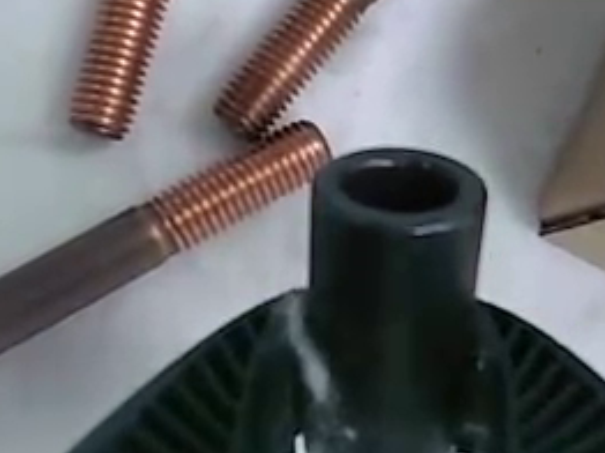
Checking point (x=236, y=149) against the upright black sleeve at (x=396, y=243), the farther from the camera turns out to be point (x=236, y=149).
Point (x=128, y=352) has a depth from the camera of 7.2in.
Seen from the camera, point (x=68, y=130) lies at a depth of 7.2in.
